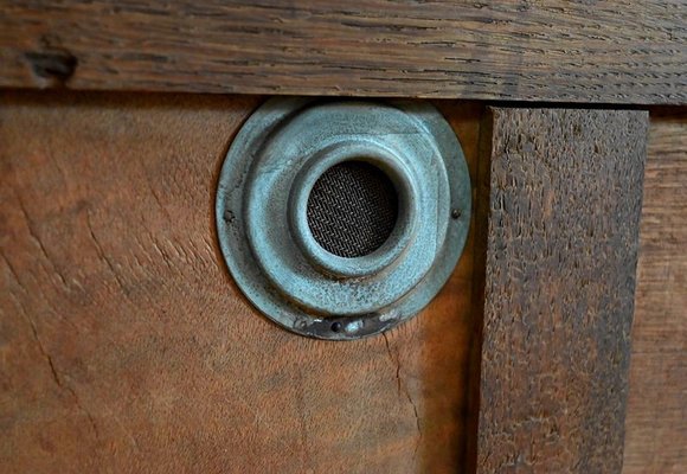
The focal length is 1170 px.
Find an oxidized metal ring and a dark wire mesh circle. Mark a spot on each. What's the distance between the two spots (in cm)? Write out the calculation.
Oxidized metal ring: at (286, 229), depth ≈ 31.3 cm
Dark wire mesh circle: at (352, 209), depth ≈ 32.0 cm
Offset in the image plane ≈ 1.9 cm
Depth offset = 32.0 - 31.3 = 0.7 cm
Straight-line distance = sqrt(offset in the image plane^2 + depth offset^2) = sqrt(1.9^2 + 0.7^2) = 2.0 cm
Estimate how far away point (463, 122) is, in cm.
32.5
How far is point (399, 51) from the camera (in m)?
0.303
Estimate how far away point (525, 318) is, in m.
0.327
